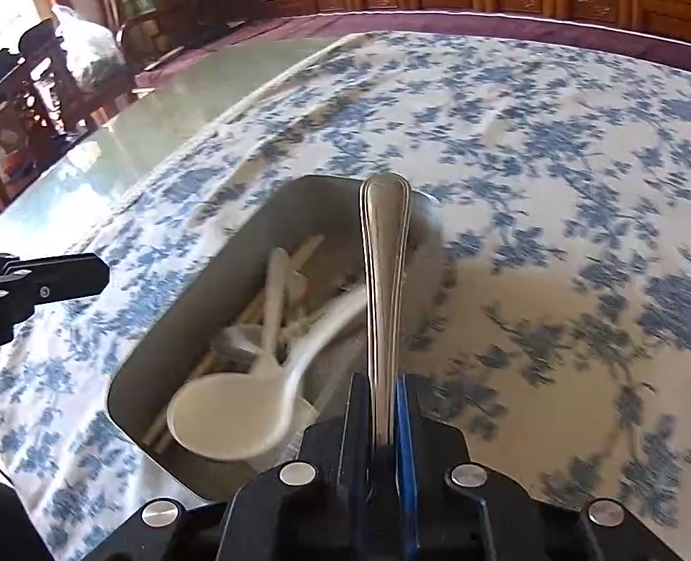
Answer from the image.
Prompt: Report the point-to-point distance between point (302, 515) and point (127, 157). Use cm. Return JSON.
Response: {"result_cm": 64.0}

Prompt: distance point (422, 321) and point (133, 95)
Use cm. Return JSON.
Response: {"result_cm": 179.5}

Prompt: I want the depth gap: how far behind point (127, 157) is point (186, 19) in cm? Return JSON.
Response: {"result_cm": 95.6}

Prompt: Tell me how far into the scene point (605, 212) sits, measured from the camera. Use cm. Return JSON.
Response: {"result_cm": 29.2}

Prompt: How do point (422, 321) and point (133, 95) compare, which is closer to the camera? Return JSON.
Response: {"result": "point (422, 321)"}

